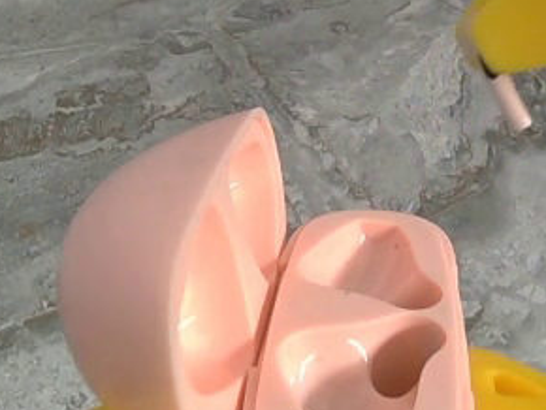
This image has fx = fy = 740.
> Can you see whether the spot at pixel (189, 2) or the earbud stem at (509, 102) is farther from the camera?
The spot at pixel (189, 2)
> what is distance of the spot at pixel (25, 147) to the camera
35.6 cm
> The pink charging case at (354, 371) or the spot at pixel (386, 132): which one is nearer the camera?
The pink charging case at (354, 371)
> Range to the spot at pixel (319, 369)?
7.5 cm
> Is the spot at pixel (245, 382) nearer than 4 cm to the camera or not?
No
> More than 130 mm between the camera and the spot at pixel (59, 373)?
Yes
